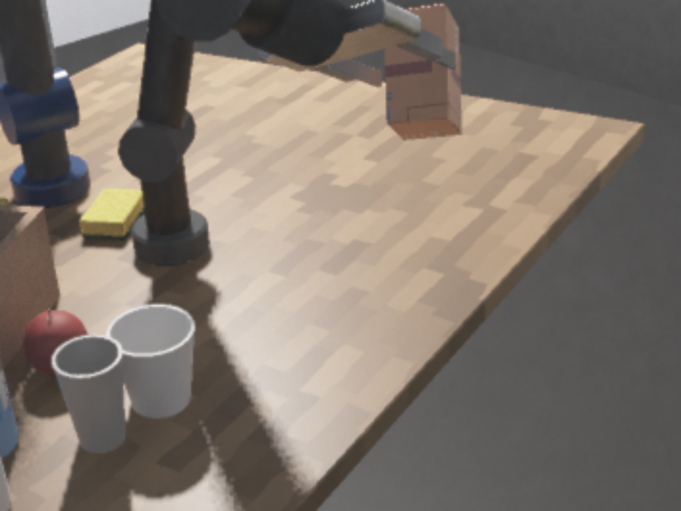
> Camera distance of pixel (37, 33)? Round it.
4 ft
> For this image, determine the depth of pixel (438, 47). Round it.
3 ft
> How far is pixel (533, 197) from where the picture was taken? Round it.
4 ft
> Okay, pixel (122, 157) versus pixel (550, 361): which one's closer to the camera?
pixel (122, 157)
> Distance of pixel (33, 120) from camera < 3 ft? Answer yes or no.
no
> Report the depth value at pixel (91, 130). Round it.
5 ft
